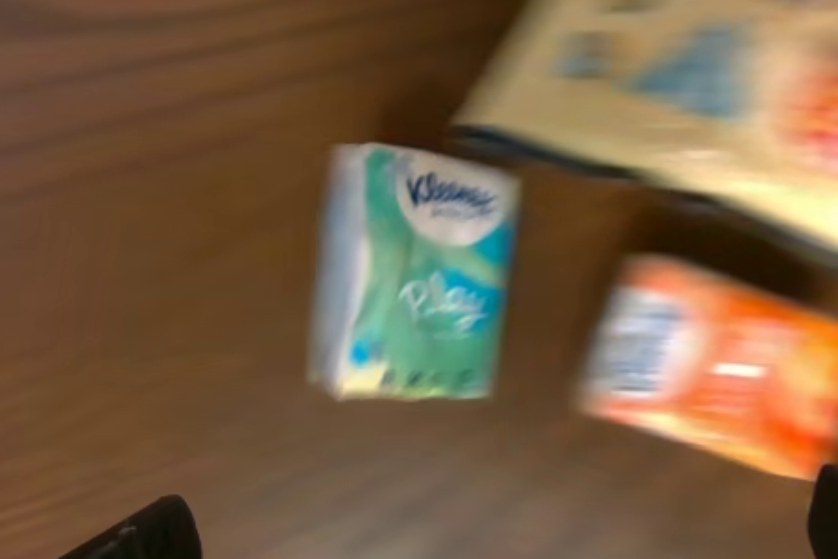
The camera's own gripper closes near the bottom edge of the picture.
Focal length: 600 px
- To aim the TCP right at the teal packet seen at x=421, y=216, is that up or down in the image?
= up
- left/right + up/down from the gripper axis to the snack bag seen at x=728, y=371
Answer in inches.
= right: 3.0 and down: 0.9
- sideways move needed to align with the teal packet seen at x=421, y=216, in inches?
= left: 0.8
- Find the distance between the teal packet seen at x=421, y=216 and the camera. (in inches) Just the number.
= 7.1
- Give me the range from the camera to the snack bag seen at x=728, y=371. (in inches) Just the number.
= 7.4
